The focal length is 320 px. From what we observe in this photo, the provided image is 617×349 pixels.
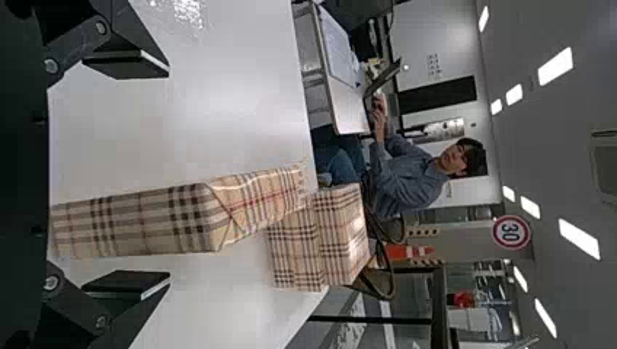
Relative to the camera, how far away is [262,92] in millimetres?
410

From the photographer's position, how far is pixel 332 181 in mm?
1804

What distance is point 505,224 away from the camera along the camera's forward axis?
4127 millimetres

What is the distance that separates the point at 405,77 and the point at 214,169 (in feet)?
34.63

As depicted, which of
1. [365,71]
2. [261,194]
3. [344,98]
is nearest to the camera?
[261,194]

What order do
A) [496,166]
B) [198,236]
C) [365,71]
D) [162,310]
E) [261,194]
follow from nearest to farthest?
1. [198,236]
2. [261,194]
3. [162,310]
4. [365,71]
5. [496,166]

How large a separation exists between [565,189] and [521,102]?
2249 millimetres

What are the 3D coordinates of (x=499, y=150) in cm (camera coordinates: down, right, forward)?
(-61.8, 511.4, 862.1)

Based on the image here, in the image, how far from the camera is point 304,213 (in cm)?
34.3

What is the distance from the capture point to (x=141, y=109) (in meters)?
0.23

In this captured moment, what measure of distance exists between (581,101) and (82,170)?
4973 mm

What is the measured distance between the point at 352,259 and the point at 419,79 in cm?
1044.2

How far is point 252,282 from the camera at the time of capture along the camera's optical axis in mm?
329

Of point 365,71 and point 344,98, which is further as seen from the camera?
point 365,71

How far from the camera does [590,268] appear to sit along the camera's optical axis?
13.639ft

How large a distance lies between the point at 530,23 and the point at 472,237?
14.507 feet

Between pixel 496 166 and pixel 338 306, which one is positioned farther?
pixel 496 166

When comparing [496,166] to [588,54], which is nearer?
[588,54]

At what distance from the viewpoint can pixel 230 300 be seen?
0.964 ft

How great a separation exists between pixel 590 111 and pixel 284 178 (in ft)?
15.43

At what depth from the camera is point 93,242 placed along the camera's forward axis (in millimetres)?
154

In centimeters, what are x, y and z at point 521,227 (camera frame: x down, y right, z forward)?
(71.4, 271.8, 409.3)

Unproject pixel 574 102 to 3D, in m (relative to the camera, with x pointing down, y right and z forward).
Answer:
(-0.886, 3.270, 3.931)
